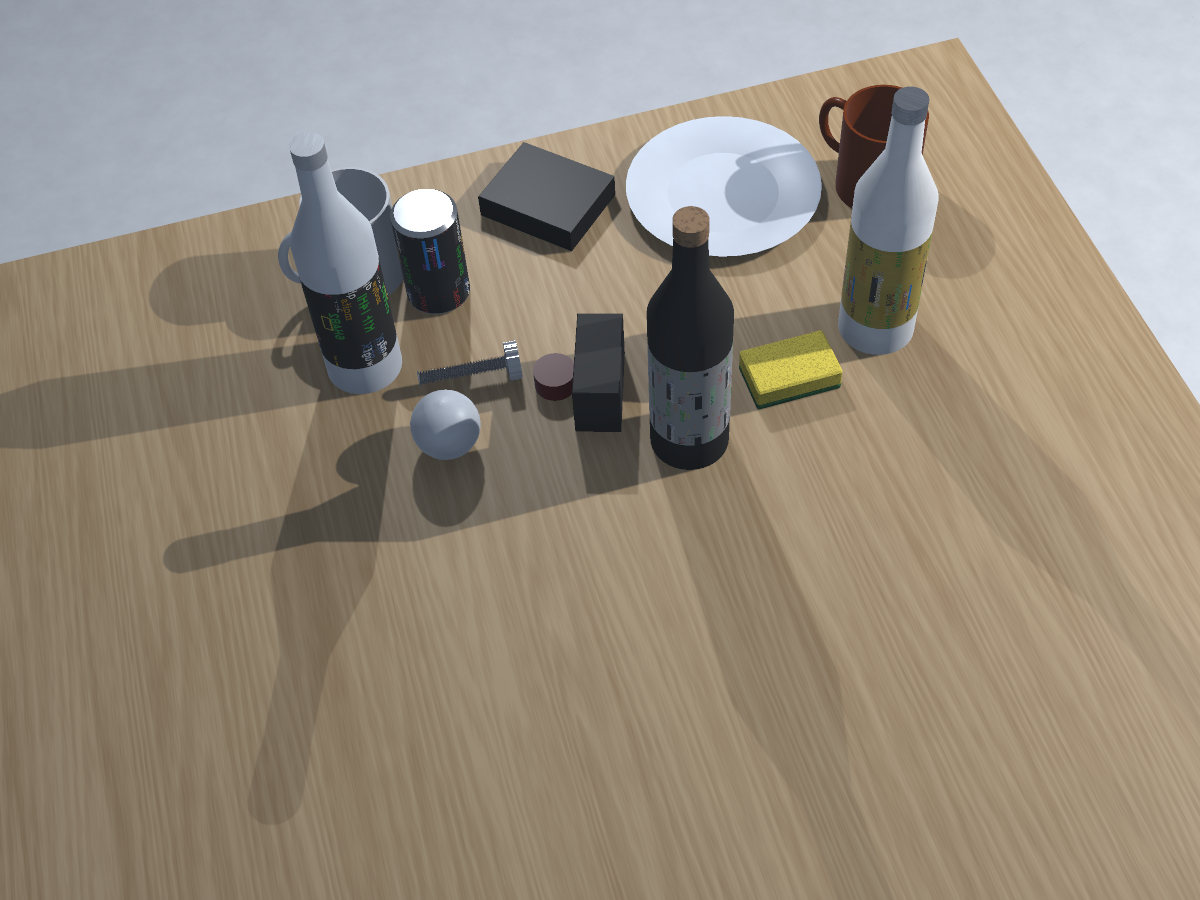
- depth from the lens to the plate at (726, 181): 5.6 ft
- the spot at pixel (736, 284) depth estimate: 5.3 ft
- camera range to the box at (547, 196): 5.5 ft
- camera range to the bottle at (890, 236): 4.7 ft
